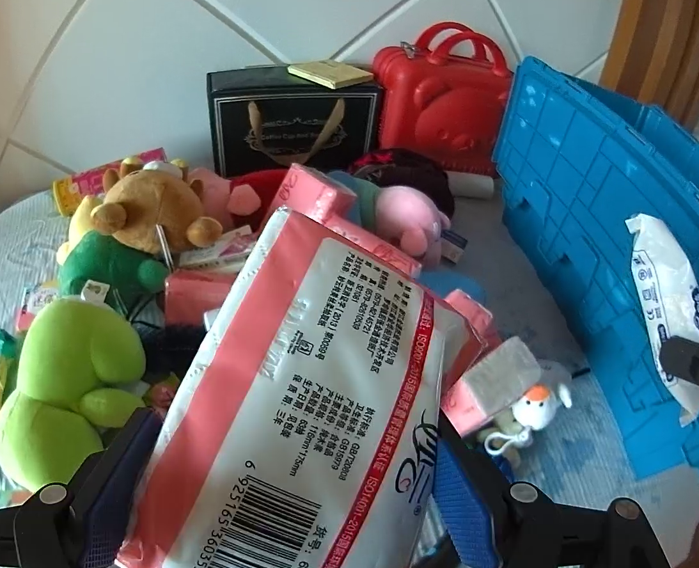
(1) Estimate how far from the lens pixel (48, 80) is. Reply in plain English.
Solution: 46.4 cm from the camera.
(2) So how far away from us is the pink-and-white tissue pack @ (298, 413) in this picture? Reply in plain English.
Solution: About 9.0 cm from the camera.
(3) Estimate the true distance between pixel (480, 561) and the pink-and-white tissue pack @ (298, 413). Reply in plain English.
Solution: Somewhere around 5.5 cm.
(4) What's the length of the vector from pixel (392, 485) to pixel (270, 242)? Reply in plain English.
Solution: Close to 7.3 cm.
(5) I wonder if pixel (480, 561) is further away from the camera than pixel (208, 78).
Solution: no
